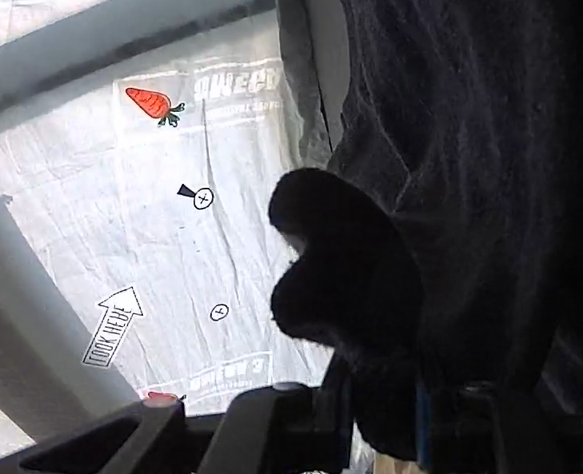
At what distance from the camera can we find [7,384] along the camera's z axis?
0.736 metres

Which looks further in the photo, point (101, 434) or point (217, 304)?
point (217, 304)

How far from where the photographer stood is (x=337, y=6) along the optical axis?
17.42 inches

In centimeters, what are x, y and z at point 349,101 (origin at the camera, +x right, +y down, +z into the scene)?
(4.5, -10.9, 46.8)

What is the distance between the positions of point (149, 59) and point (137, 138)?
0.091m

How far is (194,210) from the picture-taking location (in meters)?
0.687

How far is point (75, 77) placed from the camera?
0.523m

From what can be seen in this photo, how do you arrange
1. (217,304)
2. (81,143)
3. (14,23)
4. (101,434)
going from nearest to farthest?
1. (101,434)
2. (14,23)
3. (81,143)
4. (217,304)

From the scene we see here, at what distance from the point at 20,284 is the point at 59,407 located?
0.245 m

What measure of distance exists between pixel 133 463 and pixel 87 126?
54.0 cm

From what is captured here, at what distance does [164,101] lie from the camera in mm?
584

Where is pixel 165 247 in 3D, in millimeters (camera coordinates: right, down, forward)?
(-151, 13, 701)

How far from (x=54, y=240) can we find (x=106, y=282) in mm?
91

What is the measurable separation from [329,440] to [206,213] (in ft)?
2.008

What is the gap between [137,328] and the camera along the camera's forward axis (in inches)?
29.95

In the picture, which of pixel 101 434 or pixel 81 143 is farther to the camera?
pixel 81 143

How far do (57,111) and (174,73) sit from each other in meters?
0.122

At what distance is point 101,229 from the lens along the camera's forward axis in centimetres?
64.7

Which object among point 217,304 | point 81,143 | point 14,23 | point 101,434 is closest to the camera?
point 101,434

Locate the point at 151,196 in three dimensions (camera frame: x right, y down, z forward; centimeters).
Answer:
(-15.6, -4.4, 64.9)

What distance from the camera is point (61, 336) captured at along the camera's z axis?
0.714m

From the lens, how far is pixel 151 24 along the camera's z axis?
51.7 centimetres

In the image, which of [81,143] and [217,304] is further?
[217,304]
